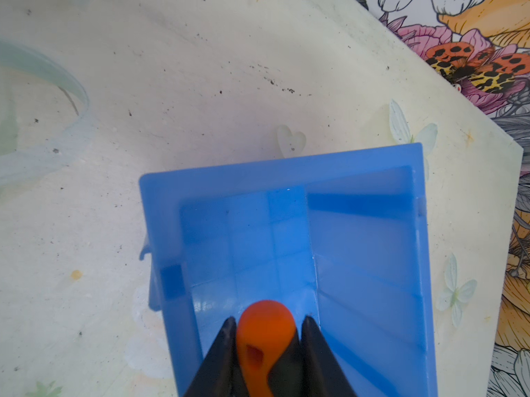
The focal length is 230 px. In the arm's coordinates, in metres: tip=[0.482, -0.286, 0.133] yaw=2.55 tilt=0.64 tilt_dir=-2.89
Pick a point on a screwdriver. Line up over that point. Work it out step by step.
Screwdriver: at (268, 373)
Going straight down, the gripper lands at: (269, 335)
Gap right in the image ~ -0.008 m
Gap up in the image ~ -0.002 m
Image right, in the arm's axes = (cos(yaw), sin(yaw)) = (cos(2.55), sin(2.55)) = (-0.830, 0.558)
Image up, in the arm's axes = (-sin(yaw), cos(yaw)) = (-0.558, -0.830)
Move = gap right * image right + gap up * image up = -0.008 * (-0.830, 0.558) + (-0.002) * (-0.558, -0.830) = (0.008, -0.003) m
Goal = tip + move = (0.482, -0.286) + (0.008, -0.003) = (0.490, -0.289) m
Length of the move = sqrt(0.008**2 + (-0.003)**2) = 0.009 m
Lined up before the move (within 0.02 m)? 0.009 < 0.02, so yes
